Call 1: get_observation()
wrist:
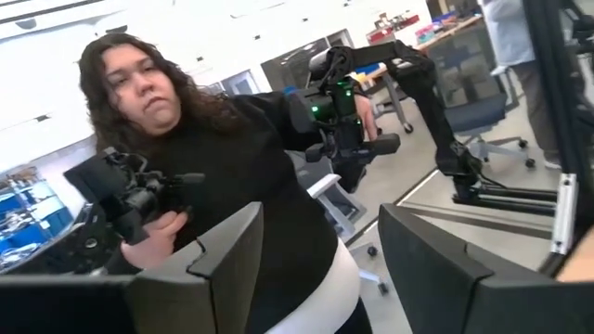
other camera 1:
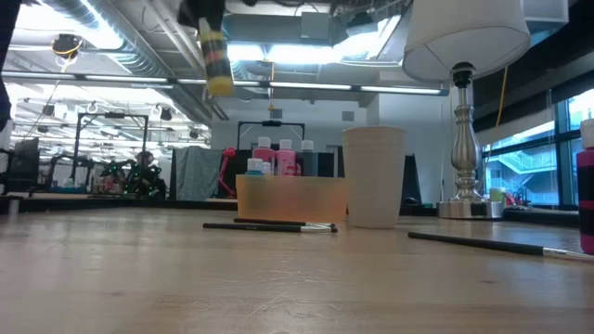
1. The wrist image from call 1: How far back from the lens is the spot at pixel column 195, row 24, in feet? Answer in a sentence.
The camera is 13.6 ft from the spot at pixel column 195, row 24.
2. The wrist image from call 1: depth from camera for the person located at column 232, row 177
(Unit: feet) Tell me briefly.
Somewhere near 1.7 ft.
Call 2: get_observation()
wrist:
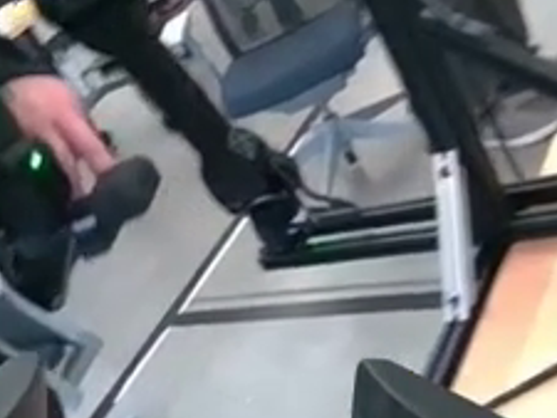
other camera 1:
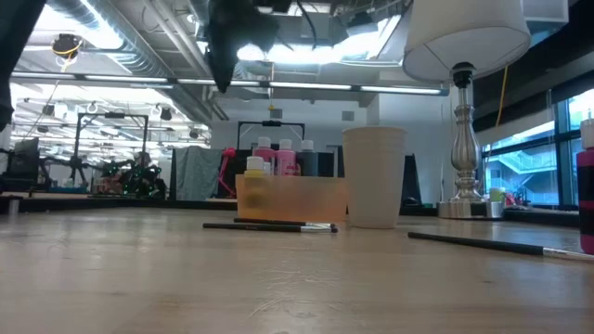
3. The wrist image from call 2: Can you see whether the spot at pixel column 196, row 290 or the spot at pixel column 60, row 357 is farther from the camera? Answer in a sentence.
The spot at pixel column 196, row 290 is the more distant one.
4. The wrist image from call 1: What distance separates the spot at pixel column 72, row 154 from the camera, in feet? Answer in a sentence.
It's roughly 12.2 ft from the lens.
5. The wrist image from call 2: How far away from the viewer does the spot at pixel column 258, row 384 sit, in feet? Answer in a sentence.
I'd say 7.3 ft.
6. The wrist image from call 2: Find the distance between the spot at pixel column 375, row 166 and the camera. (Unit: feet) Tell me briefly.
Depth: 9.8 ft.
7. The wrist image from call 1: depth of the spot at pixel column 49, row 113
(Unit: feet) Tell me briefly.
Looks like 11.7 ft.
